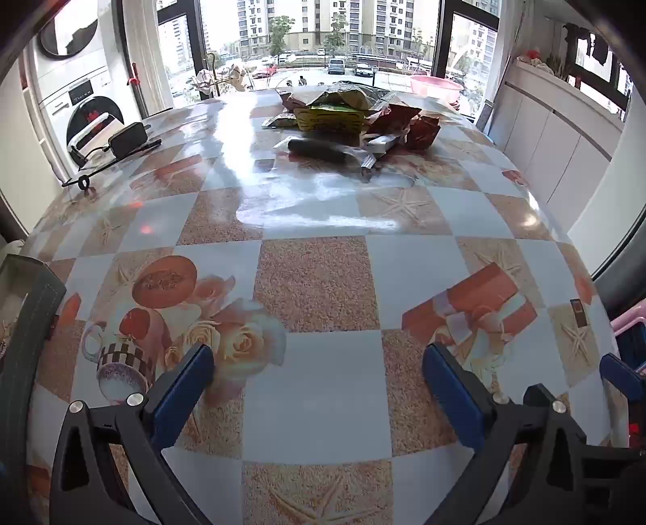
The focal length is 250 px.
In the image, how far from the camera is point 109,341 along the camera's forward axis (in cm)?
11.1

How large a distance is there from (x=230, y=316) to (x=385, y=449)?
3.92 inches

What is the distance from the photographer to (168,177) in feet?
0.689

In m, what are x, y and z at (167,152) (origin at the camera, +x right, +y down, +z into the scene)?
(-0.194, -0.161, 0.251)

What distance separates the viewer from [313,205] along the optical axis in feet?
0.564

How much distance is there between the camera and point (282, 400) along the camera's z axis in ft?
0.327

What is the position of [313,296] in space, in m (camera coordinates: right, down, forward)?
(-0.002, 0.011, 0.130)

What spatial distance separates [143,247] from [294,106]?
28.3cm

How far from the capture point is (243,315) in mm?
123

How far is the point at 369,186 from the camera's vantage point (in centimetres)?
18.6

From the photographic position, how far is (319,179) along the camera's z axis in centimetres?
19.1

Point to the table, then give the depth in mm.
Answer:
[319, 282], 135 mm

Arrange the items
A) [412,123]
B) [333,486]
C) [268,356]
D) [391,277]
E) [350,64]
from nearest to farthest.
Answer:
[333,486] → [268,356] → [391,277] → [412,123] → [350,64]

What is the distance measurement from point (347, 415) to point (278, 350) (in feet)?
0.146

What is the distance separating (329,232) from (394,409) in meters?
0.109

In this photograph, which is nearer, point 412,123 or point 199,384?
point 199,384

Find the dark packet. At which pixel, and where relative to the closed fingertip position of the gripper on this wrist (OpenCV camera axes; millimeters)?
(323,151), offset (6, -146, 72)

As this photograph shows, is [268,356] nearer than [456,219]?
Yes

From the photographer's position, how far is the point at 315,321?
122 millimetres
